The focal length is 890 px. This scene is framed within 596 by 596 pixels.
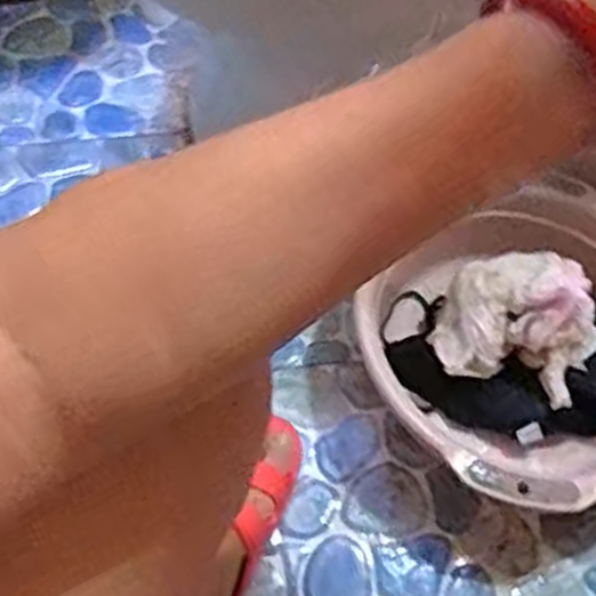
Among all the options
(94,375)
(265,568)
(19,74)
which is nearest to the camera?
(94,375)

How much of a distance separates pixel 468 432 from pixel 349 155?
1.886 ft

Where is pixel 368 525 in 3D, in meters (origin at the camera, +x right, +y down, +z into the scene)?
(0.060, 0.194, 0.794)

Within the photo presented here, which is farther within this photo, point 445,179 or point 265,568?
point 265,568

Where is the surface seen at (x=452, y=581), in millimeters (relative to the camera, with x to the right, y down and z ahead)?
(128, 235, 775)

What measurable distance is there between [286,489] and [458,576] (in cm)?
16.1

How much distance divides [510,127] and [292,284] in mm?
92

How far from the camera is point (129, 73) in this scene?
1.005m

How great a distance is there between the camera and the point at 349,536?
788 millimetres

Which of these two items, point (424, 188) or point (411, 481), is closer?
point (424, 188)

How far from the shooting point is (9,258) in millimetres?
278

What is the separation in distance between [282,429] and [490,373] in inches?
7.57

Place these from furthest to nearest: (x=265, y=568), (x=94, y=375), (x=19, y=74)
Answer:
(x=19, y=74)
(x=265, y=568)
(x=94, y=375)

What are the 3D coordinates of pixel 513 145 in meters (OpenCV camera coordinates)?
(0.074, -0.053, 0.305)

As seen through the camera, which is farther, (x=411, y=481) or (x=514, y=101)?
(x=411, y=481)

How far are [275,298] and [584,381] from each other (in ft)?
1.873

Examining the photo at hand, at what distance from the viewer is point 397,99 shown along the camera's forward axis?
0.983 feet

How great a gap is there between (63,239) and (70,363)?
39mm

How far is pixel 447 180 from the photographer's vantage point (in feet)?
1.000

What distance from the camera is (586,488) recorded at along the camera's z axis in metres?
0.717

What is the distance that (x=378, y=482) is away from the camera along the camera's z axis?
811 mm

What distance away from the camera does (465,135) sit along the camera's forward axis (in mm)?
301

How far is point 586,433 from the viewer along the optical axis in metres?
0.831
